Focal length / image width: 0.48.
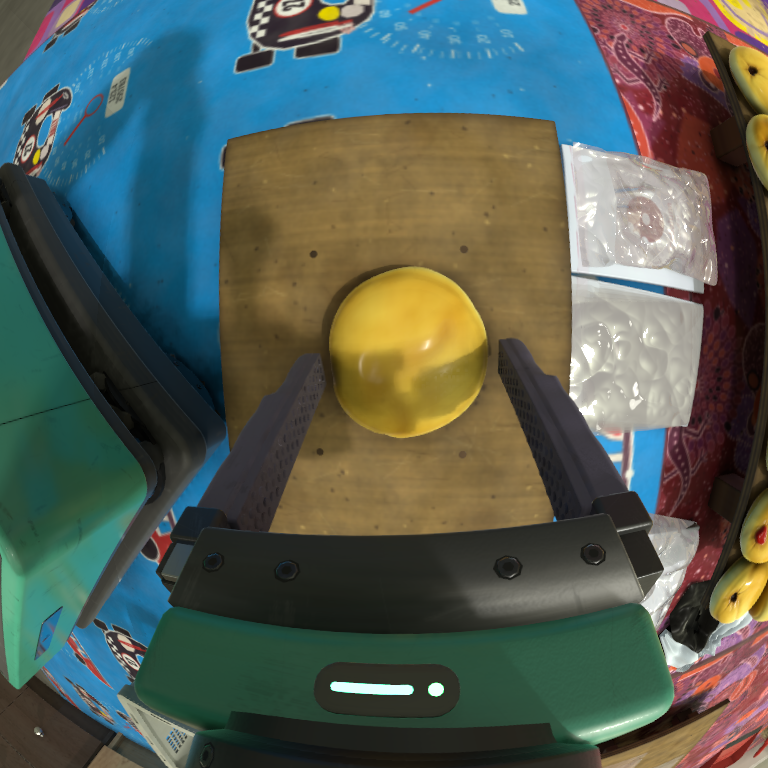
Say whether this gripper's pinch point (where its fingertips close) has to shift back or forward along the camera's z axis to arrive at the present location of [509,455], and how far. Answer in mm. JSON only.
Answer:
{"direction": "forward", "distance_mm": 27}

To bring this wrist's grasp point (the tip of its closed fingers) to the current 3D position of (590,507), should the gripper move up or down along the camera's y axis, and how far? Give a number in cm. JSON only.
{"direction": "down", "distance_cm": 3.8}

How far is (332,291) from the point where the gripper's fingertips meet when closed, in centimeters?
6.0

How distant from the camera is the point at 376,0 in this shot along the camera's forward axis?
23.4 cm

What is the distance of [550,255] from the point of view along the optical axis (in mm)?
175

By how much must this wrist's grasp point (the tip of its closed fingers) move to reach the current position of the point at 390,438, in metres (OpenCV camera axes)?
(-0.008, 0.040, 0.032)

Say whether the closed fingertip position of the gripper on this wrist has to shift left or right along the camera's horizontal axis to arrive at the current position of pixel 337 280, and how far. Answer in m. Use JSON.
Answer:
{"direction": "left", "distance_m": 0.036}

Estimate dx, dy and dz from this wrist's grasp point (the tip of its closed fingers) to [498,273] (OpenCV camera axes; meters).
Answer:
(0.048, -0.047, 0.012)

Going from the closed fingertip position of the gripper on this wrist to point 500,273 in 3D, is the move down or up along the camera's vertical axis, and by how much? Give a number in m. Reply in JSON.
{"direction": "up", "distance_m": 0.047}

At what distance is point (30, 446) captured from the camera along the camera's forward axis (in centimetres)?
11.5

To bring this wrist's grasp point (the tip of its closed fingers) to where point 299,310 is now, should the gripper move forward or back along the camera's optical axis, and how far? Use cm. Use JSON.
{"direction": "forward", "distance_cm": 2.6}

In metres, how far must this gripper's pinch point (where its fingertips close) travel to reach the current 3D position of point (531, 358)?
0.055

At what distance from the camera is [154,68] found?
0.266 meters

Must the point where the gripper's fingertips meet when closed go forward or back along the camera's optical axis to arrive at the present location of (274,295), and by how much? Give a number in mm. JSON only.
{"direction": "forward", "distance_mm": 27}

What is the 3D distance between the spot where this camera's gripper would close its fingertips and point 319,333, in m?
0.056

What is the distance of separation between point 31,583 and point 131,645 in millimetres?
563

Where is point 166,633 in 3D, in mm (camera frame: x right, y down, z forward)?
(-36, 41, 43)

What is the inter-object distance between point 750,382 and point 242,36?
66.4 centimetres

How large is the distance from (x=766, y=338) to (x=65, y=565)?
0.481 meters

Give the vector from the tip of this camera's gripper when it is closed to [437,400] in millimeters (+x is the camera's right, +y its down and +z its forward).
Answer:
(11, 17, -8)
